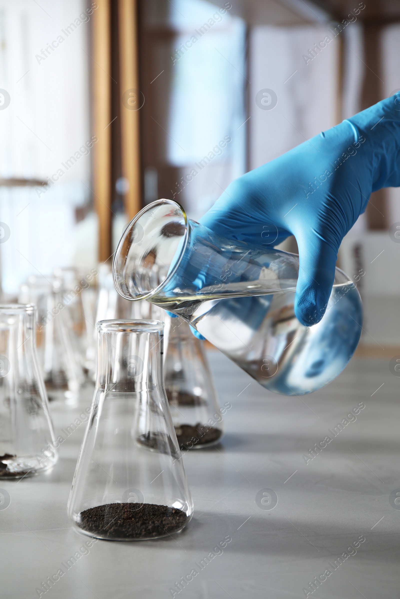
<question>Next: overall length of the soil sample at (131, 520). I need it in meters.</question>
<answer>Approx. 0.070 meters</answer>
<question>What's the z-distance of the soil sample at (131, 520) from the camera? I need it in meters.</question>
<answer>Approx. 0.537 meters</answer>
